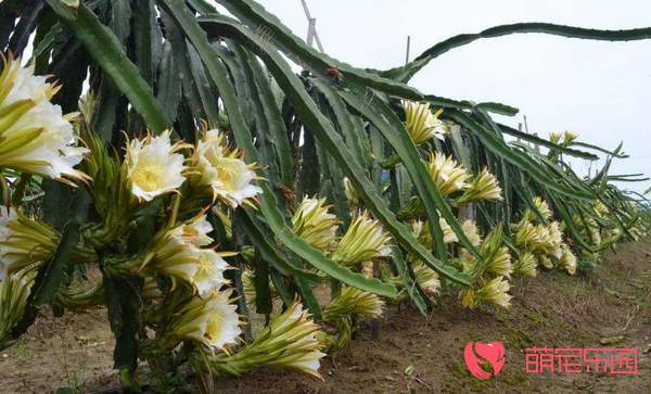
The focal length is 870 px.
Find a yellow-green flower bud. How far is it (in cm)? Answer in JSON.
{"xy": [362, 241], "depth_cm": 240.9}
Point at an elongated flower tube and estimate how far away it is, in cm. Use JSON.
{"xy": [278, 347], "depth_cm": 207.3}
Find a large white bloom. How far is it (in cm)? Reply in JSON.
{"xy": [188, 256], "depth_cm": 168.1}
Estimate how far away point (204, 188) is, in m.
1.74
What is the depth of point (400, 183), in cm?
333.6
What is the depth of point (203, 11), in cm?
248.1
